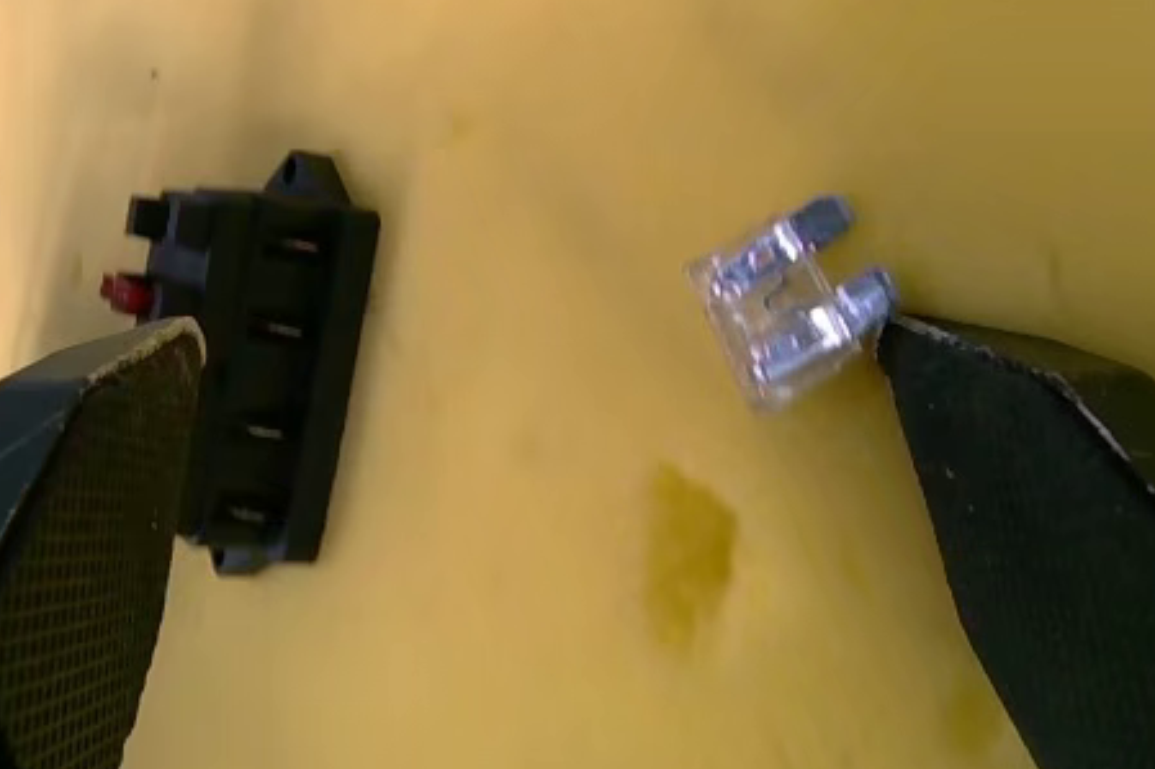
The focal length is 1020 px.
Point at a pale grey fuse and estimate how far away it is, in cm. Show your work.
Pixel: (783, 309)
Edge pixels: (761, 233), (839, 369)
Size in the image = √((839 − 761)² + (369 − 233)²) = 157 px
Real size ≈ 1.6 cm
Distance from the camera = focal length × real size / size in the image = 1020 × 1.6 / 157 = 10.4 cm
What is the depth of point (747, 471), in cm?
10.8
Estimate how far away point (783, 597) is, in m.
0.103
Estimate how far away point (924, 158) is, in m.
0.098
